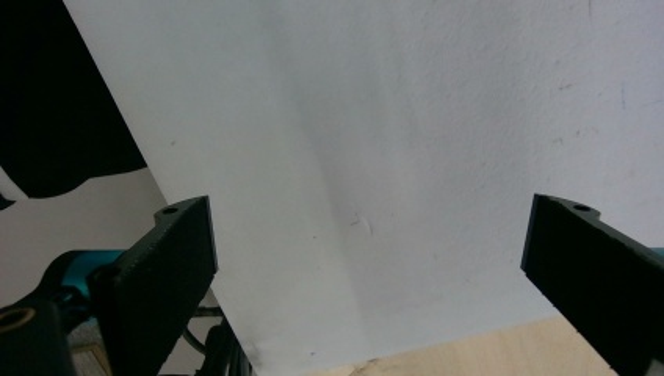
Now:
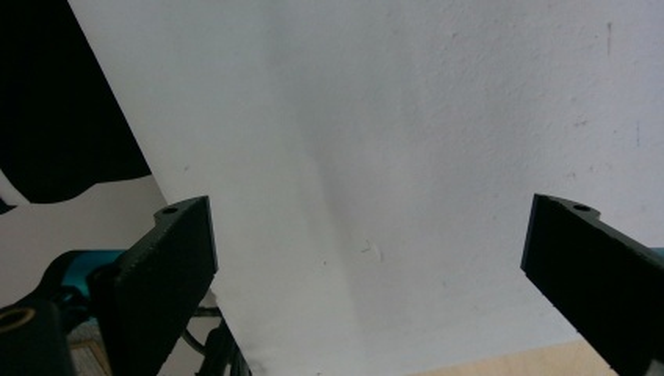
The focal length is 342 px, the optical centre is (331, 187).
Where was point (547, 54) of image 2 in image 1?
[527, 17]
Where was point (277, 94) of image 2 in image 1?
[260, 67]
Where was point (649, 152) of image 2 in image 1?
[635, 115]
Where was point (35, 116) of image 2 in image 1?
[28, 107]
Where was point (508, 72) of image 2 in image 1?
[488, 37]
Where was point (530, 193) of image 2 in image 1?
[517, 161]
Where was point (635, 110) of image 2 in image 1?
[618, 72]
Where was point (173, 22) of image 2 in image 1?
out of view
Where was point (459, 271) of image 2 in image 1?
[449, 244]
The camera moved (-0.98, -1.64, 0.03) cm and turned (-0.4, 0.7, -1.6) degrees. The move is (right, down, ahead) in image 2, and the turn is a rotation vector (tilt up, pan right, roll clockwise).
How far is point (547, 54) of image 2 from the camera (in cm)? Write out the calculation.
Same point in image 1: (527, 17)
Lens distortion: small
Without the rotation = (527, 17) rotated by (0.4, -0.7, 1.6) degrees = (527, 21)
Disparity in y = 21 − 54 = -33 px
Pixels from centre = 21 − 187 = -166 px
Depth = (focal length × move down − pixels from centre × move ahead) / disparity = (342 × (-1.64) − (-166) × 0.03) / (-33) = (-560.88 − (-4.98)) / (-33) = -555.9 / (-33) = 16.8 cm
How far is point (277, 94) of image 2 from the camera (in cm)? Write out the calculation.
Same point in image 1: (260, 67)
Lens distortion: small
Without the rotation = (260, 67) rotated by (0.4, -0.7, 1.6) degrees = (259, 62)
Disparity in y = 62 − 94 = -32 px
Pixels from centre = 62 − 187 = -125 px
Depth = (focal length × move down − pixels from centre × move ahead) / disparity = (342 × (-1.64) − (-125) × 0.03) / (-32) = (-560.88 − (-3.75)) / (-32) = -557.13 / (-32) = 17.4 cm
